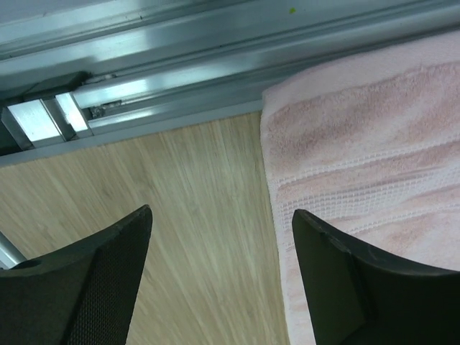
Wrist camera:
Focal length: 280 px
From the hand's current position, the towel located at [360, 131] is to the right.
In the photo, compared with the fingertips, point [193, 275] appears lower.
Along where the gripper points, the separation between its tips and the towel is 4.7cm.
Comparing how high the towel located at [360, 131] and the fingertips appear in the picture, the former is higher.
